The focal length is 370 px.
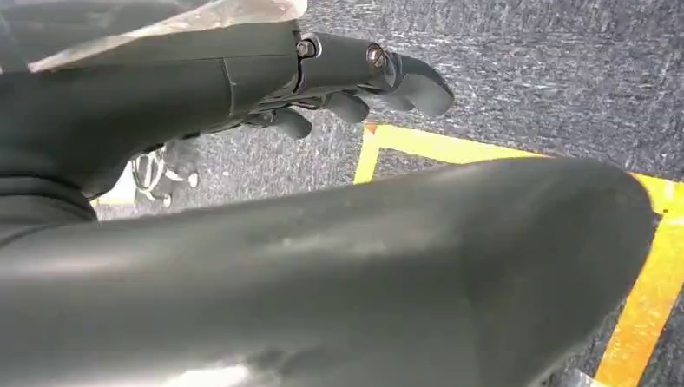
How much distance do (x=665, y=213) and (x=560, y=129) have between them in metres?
0.157

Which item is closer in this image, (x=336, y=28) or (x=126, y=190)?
(x=336, y=28)

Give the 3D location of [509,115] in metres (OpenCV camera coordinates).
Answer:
(0.247, -0.115, 0.548)

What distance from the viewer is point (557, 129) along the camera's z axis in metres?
0.503

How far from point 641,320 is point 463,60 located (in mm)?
434

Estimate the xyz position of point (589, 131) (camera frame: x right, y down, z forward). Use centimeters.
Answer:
(32.3, -8.1, 47.8)

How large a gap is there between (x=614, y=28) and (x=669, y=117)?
13.1cm

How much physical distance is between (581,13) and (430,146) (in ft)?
0.890

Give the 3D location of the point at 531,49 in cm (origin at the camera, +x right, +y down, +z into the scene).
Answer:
(27.1, -20.7, 52.8)

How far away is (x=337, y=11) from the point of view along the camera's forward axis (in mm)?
781

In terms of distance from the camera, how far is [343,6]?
76.9 cm

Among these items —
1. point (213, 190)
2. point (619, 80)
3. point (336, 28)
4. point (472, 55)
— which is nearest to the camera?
point (619, 80)

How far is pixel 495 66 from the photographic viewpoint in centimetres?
56.3

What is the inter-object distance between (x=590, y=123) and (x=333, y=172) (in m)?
0.462

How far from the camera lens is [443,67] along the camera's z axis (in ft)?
2.032

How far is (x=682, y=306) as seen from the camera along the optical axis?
41.1 cm

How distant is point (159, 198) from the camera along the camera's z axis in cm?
127.9

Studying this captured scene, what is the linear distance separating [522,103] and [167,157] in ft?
3.740

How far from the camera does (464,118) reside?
593 mm

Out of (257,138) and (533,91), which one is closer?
(533,91)

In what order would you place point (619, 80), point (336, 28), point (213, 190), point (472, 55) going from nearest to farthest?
point (619, 80)
point (472, 55)
point (336, 28)
point (213, 190)

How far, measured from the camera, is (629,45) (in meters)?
0.453

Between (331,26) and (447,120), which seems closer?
(447,120)
